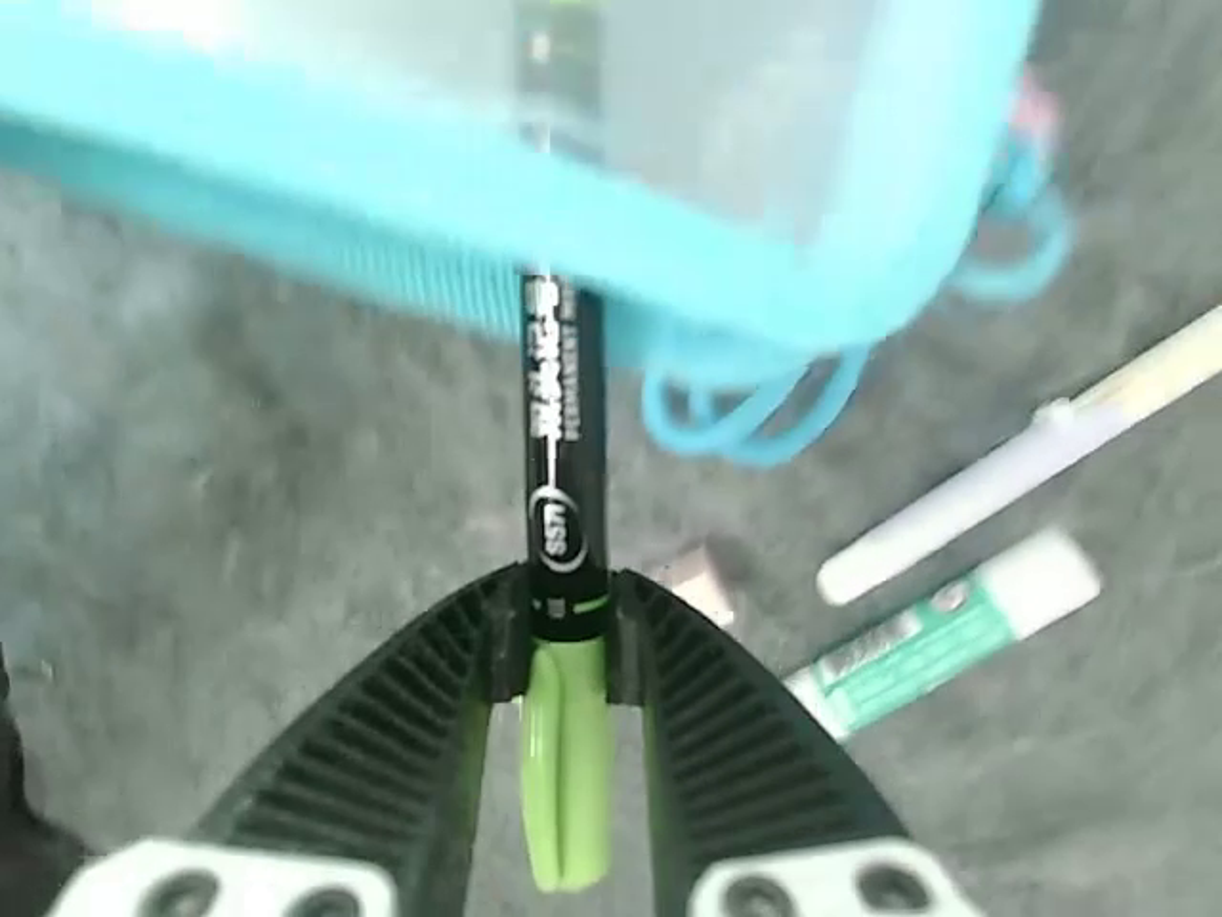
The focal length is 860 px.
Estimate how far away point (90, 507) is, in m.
0.215
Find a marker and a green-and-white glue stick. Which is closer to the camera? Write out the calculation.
Marker: at (550, 423), depth ≈ 12.2 cm
Green-and-white glue stick: at (946, 619), depth ≈ 21.4 cm
Comparison: 12.2 < 21.4
Answer: marker
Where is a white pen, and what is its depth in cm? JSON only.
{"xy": [1032, 461], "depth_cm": 20.0}
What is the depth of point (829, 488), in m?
0.211
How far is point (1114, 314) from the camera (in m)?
0.194
